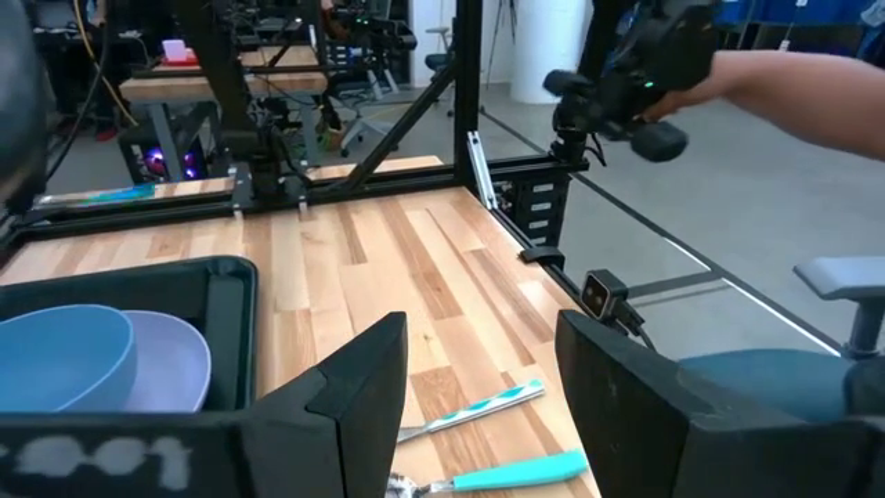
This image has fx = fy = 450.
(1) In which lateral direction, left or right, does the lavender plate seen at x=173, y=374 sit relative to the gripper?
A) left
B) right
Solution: A)
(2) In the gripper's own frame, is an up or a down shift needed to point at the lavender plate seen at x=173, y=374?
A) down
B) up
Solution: A)
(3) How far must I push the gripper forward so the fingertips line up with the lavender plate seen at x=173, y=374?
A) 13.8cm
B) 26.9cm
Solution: B)
